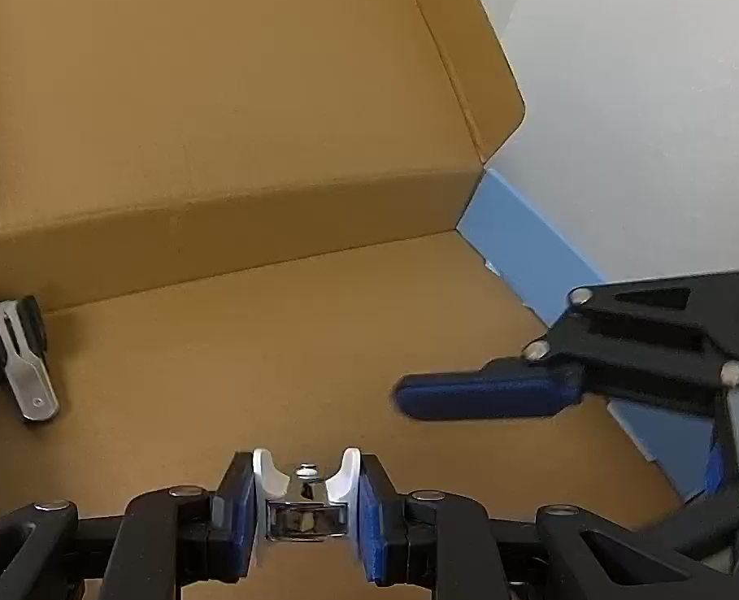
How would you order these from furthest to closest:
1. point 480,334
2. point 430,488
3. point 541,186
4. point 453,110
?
point 541,186
point 453,110
point 480,334
point 430,488

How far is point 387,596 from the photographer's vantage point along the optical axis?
22.0cm

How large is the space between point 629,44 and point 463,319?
330mm

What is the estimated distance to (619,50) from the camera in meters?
0.494

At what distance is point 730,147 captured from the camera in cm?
43.1

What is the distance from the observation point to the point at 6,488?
195 millimetres

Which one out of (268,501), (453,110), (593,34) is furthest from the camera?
(593,34)

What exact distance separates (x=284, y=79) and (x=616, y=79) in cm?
34.4

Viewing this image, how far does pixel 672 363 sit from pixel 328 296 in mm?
201

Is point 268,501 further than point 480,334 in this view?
No

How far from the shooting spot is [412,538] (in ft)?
0.317

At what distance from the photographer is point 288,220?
31.8 cm

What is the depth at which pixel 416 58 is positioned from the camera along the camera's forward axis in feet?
1.236

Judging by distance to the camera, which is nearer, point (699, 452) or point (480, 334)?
point (699, 452)

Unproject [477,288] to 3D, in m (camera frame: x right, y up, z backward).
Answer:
(0.068, 0.007, -0.379)

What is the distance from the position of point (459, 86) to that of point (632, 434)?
0.800ft

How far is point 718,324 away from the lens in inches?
6.77

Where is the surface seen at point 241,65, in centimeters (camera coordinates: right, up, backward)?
(-6.6, 12.6, -30.3)

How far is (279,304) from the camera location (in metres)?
0.315

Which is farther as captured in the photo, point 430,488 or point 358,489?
point 430,488

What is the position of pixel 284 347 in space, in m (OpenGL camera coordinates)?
(-0.041, -0.023, -0.295)

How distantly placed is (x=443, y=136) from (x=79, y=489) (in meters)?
0.286

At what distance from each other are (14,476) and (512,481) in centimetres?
22.3
